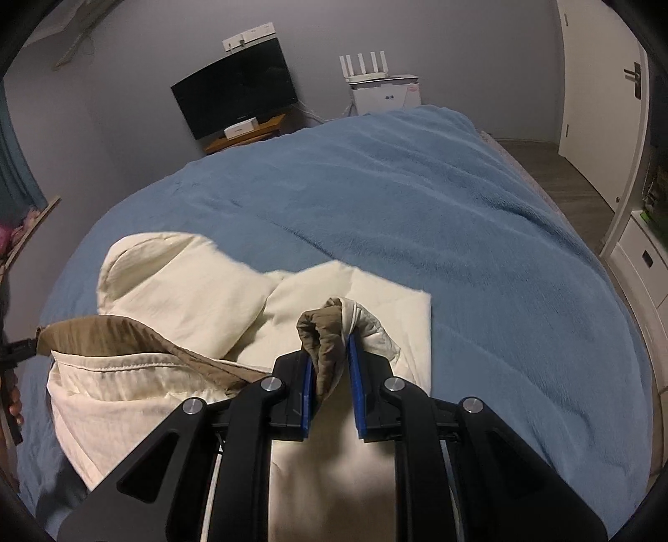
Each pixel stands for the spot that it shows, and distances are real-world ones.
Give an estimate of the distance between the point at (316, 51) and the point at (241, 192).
1156 mm
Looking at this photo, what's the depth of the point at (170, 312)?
270 mm
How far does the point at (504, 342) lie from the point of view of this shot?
213 mm
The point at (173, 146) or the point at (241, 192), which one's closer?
The point at (241, 192)
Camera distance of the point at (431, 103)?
1265 mm
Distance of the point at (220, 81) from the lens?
1073 mm
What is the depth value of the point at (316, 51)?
1046 mm
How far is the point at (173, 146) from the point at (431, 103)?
1753 mm
